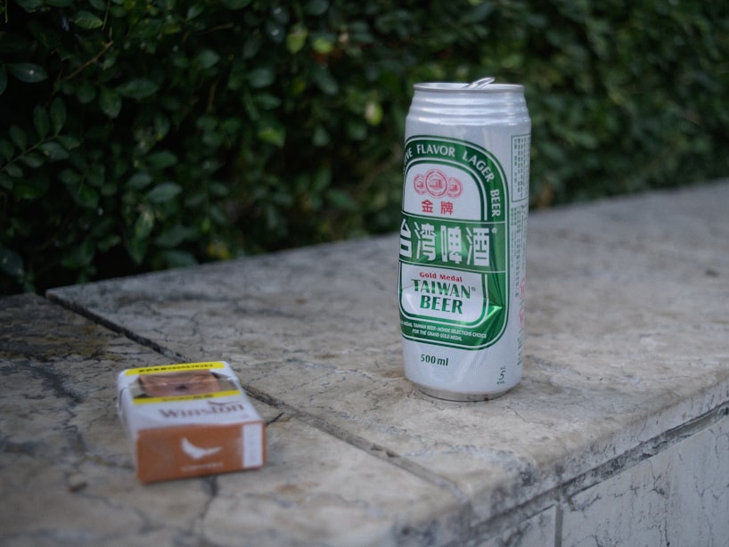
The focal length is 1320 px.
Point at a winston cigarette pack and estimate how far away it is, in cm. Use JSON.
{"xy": [189, 420], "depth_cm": 63.5}
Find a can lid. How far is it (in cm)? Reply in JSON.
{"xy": [470, 86], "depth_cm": 68.8}
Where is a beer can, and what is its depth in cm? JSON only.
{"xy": [465, 239], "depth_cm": 70.0}
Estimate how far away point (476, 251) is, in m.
0.70
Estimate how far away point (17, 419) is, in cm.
70.1
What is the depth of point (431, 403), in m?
0.74
